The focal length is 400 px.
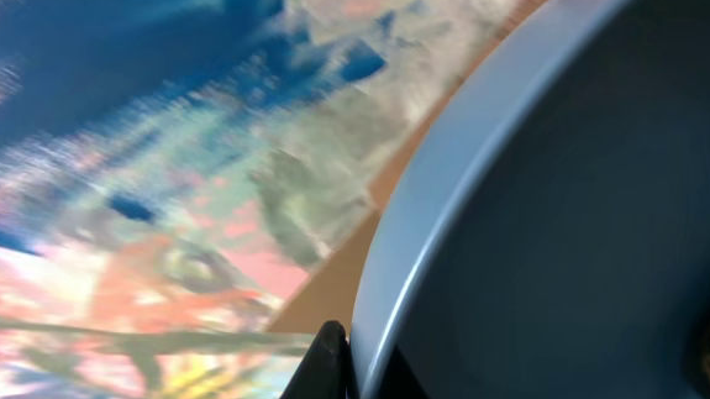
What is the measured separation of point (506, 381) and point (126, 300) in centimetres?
65.0

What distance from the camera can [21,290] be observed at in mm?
555

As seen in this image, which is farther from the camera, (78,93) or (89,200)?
(89,200)

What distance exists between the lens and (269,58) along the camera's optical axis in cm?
43.5

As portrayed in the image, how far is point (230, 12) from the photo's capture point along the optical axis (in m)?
0.392

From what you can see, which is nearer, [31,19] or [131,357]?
[31,19]

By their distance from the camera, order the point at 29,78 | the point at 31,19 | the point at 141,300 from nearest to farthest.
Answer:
1. the point at 31,19
2. the point at 29,78
3. the point at 141,300

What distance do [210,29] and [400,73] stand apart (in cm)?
22.2

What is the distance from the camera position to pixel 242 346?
825mm

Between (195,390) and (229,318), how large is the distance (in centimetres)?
28.8

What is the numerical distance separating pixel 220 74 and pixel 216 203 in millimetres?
190

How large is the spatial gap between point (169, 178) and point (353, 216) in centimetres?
28.1

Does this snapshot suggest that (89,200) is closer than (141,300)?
Yes

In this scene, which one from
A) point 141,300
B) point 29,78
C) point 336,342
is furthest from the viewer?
point 141,300

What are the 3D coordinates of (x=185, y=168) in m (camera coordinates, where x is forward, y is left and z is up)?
(0.499, 0.211, 0.039)

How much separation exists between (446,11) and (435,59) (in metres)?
0.057

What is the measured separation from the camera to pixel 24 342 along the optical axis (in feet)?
2.072

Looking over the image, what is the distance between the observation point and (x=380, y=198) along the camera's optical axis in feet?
2.090

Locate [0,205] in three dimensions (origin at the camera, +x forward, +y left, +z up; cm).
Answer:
(45.7, 41.0, -0.7)

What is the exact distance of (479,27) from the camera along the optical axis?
478 millimetres

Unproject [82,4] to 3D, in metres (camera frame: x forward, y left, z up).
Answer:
(0.351, 0.242, 0.173)

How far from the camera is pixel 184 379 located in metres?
0.851

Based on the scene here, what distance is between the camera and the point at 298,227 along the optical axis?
0.632 meters
